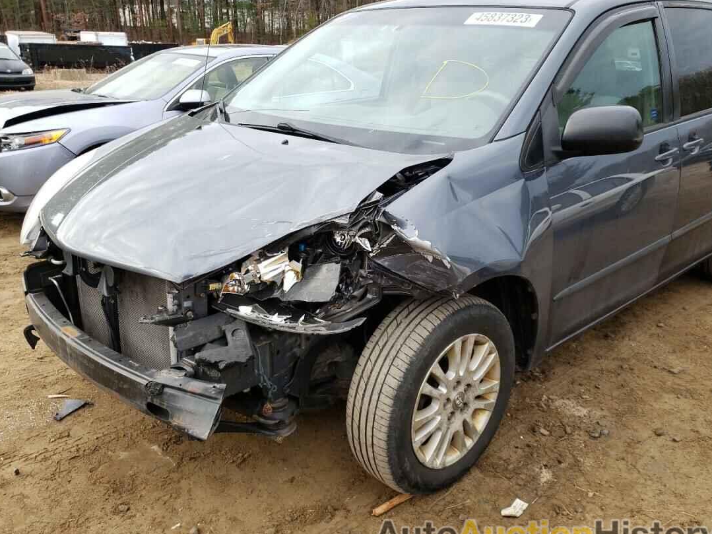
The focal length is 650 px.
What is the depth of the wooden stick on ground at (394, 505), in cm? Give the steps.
Edge pixels: (371, 515), (409, 494)
Physical size ≈ 17.1 cm
Size in the image = √((409 − 371)² + (515 − 494)²) = 43 px
Distance = focal length × physical size ÷ size in the image = 650 × 17.1 ÷ 43 = 258.5 cm
